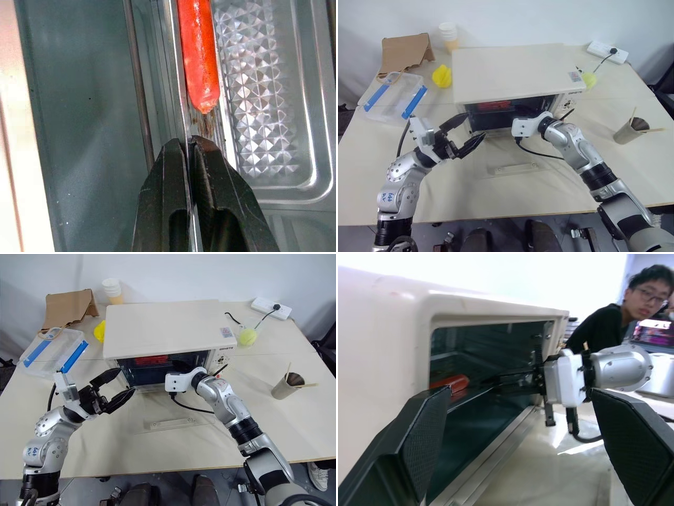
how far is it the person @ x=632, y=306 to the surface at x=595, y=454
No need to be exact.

0.91 m

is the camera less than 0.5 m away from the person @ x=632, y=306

no

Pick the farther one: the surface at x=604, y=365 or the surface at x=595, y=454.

the surface at x=595, y=454

